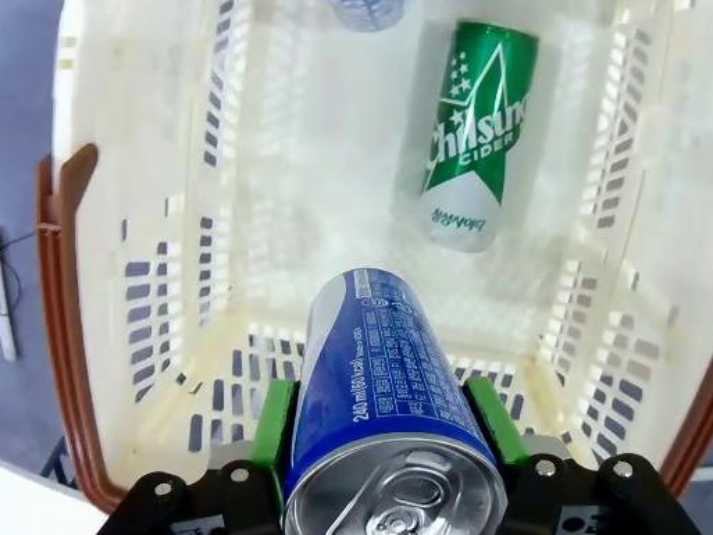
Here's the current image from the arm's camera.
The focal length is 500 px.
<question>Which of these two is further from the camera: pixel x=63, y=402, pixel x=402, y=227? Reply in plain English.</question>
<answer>As for pixel x=63, y=402 and pixel x=402, y=227, the farther away is pixel x=402, y=227.</answer>
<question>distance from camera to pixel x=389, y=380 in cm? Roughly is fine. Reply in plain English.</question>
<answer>From the look of it, pixel x=389, y=380 is 12 centimetres from the camera.</answer>
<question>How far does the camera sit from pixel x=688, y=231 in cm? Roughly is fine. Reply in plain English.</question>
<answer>Relative to the camera, pixel x=688, y=231 sits at a depth of 18 centimetres.</answer>
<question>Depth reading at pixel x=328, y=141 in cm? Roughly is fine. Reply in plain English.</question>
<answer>Pixel x=328, y=141 sits 33 centimetres from the camera.</answer>
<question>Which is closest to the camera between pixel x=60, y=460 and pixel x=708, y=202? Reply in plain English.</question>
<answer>Measured from the camera, the closer of pixel x=60, y=460 and pixel x=708, y=202 is pixel x=708, y=202.</answer>
